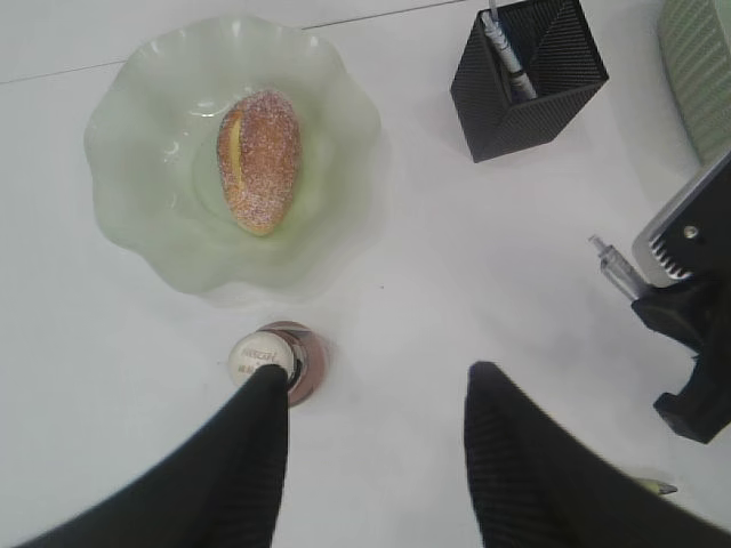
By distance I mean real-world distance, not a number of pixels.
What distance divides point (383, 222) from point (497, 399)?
37.5 cm

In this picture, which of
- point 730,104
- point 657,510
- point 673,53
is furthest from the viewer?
point 673,53

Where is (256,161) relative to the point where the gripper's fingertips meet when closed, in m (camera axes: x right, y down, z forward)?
(-0.082, -0.100, 0.289)

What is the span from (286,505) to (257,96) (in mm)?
313

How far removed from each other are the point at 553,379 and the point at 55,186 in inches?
17.20

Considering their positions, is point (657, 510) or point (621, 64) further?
point (621, 64)

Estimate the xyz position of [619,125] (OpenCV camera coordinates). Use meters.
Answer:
(0.220, -0.113, 0.491)

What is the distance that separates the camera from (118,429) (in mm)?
436

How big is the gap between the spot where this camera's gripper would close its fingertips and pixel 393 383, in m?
0.33

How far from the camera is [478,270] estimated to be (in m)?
0.46

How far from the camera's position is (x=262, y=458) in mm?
95

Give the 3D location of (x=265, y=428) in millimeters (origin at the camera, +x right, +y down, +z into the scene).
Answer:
(-17, 30, 97)

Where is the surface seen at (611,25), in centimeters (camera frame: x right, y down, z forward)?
(22.0, -20.7, 51.0)

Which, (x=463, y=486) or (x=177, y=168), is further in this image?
(x=177, y=168)

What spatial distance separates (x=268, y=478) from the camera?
0.334ft

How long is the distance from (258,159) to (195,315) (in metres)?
0.14

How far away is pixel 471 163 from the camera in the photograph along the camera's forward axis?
48.2 cm

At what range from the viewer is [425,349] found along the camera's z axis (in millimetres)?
451

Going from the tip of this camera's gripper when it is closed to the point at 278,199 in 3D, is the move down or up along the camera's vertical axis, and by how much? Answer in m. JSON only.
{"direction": "up", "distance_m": 0.074}

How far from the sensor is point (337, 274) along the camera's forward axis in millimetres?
462

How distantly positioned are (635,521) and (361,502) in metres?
0.40

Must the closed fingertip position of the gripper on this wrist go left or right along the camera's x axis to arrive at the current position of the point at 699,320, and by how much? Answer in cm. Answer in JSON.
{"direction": "right", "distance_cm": 14.4}

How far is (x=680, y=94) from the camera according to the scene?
48.0 cm

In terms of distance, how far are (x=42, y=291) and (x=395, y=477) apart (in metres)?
0.32

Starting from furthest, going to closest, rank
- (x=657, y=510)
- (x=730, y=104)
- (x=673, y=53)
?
1. (x=673, y=53)
2. (x=730, y=104)
3. (x=657, y=510)

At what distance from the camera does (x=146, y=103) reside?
0.45m

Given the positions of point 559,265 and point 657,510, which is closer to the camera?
point 657,510
